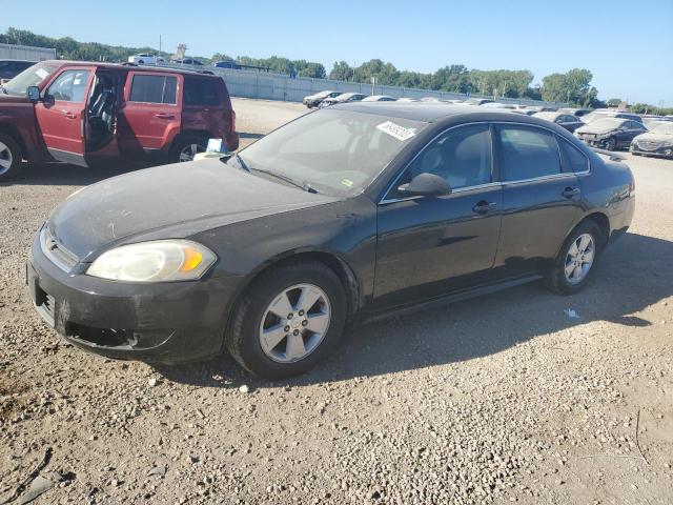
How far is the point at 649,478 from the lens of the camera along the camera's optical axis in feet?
9.43

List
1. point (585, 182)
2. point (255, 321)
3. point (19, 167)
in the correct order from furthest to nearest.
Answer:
point (19, 167) > point (585, 182) > point (255, 321)

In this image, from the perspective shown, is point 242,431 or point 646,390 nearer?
point 242,431

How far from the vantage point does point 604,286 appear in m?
5.61

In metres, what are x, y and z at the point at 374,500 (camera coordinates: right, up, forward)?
(0.17, -1.12, 2.53)

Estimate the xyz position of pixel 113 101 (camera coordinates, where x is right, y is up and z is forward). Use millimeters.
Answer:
(-3381, 2283, 8484)

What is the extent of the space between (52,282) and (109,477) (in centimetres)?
113

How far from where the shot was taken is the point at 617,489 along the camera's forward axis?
9.07 feet

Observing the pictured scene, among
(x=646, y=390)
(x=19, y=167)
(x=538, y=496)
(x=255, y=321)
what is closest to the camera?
(x=538, y=496)

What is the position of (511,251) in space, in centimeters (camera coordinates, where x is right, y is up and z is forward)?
(140, 0, 447)

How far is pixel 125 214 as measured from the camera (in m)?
3.33

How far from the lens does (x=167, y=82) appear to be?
8.94 m

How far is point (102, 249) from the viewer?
3.01 metres

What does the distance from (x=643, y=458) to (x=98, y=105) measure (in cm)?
815

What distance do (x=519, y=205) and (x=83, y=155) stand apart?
638 centimetres

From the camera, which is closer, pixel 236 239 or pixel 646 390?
pixel 236 239

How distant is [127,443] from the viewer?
2734 millimetres

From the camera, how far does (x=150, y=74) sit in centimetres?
888

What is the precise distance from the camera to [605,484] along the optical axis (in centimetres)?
279

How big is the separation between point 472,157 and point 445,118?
0.37 m

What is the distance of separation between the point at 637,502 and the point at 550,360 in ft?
4.55

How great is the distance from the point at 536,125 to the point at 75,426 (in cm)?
411

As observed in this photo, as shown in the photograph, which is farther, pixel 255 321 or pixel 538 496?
pixel 255 321
